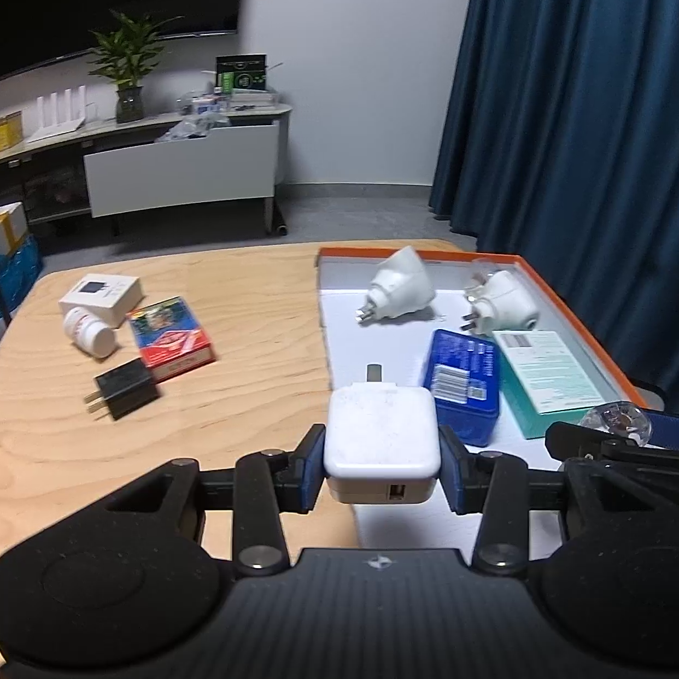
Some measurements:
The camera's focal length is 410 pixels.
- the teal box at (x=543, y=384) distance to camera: 29.8 cm
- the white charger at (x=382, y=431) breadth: 3.8 cm
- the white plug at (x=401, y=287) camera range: 36.5 cm
